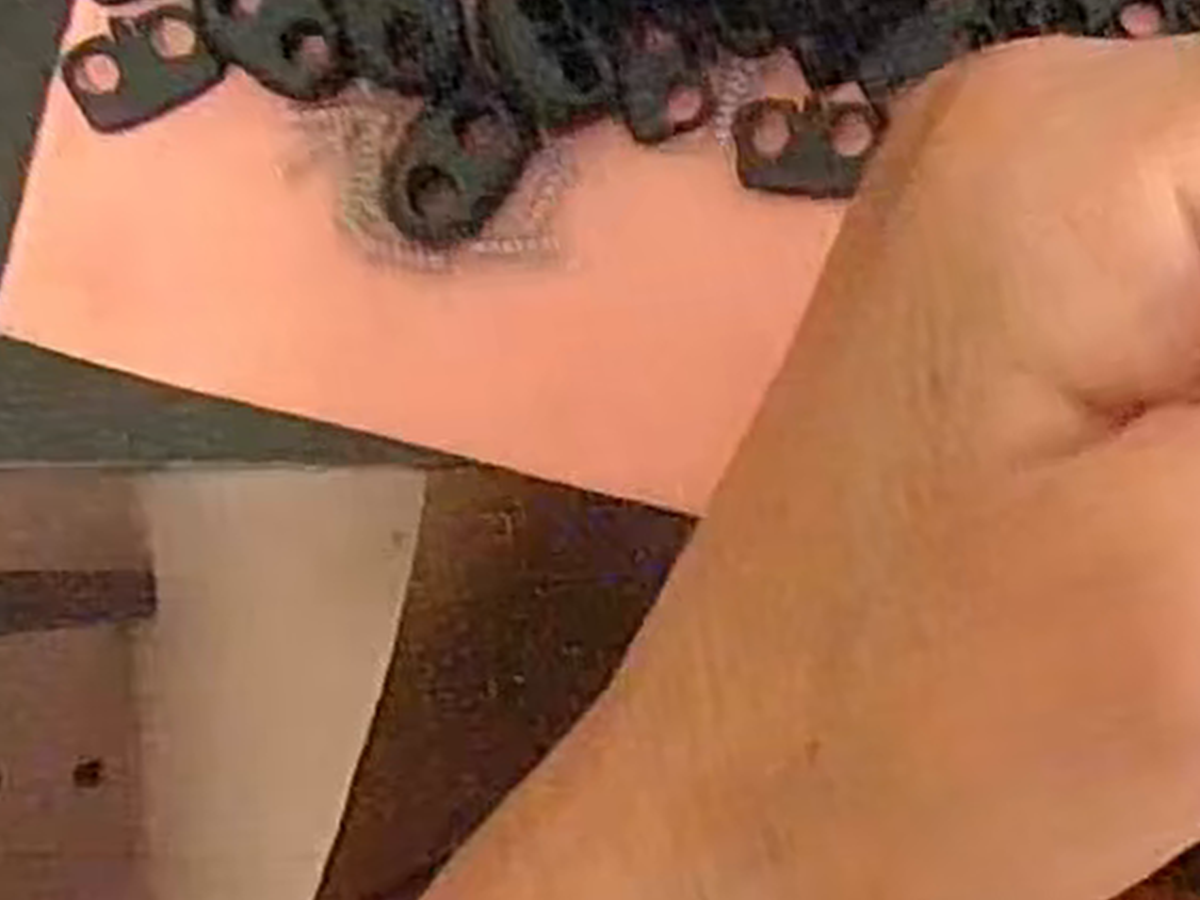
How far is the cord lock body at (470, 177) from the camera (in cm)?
19.4
